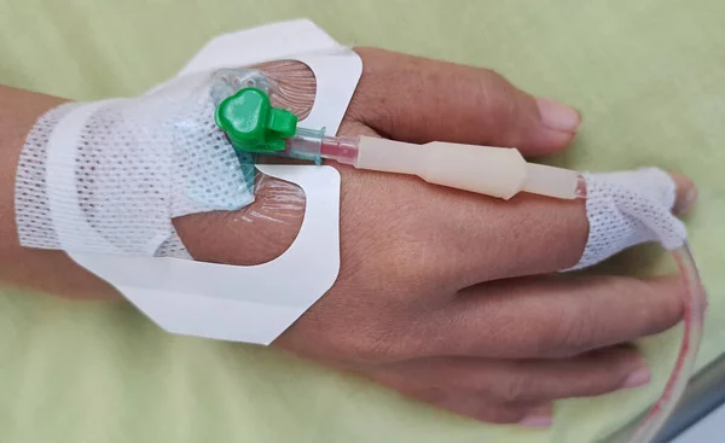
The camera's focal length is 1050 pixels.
How far is the surface at x=492, y=130 located from the green plastic cap at x=255, y=122? 0.084 m
What is the depth value of the white tube connector? 0.293 m
Depth of the surface at x=492, y=130 from the viewer? 0.323 m
Checking: how far is the green plastic cap from my camera right now? 0.275 m
How far would I have to move to get from the surface at x=173, y=275 to the white tube connector at x=467, y=168 in a straight line? 0.090 m
Compute the depth difference, the surface at x=590, y=377 minus the surface at x=104, y=184. 0.049 m
Work out how far the surface at x=173, y=275 is from the camera's viewpoint. 0.302 m
